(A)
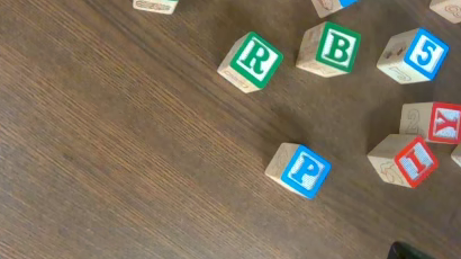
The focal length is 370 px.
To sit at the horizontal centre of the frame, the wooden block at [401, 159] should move left.
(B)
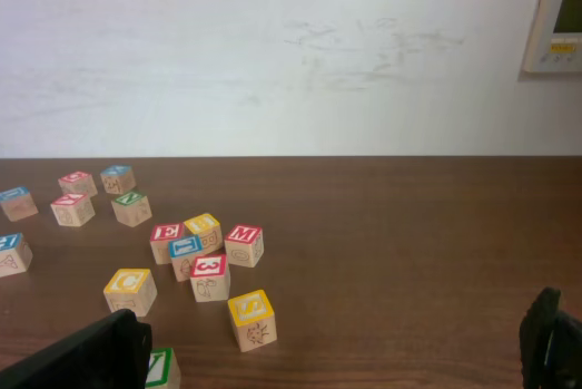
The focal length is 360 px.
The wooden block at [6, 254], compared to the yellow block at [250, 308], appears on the left side in the image.
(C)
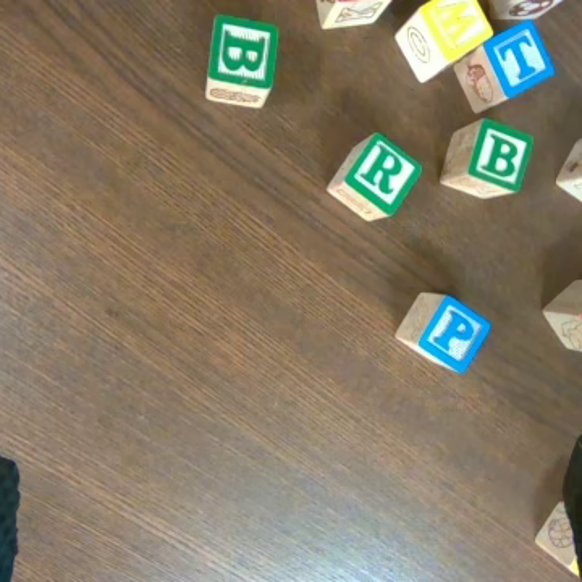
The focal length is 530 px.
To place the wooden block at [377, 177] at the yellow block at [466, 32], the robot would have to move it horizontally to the right in the image.
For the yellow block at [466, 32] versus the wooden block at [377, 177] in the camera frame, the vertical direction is up.
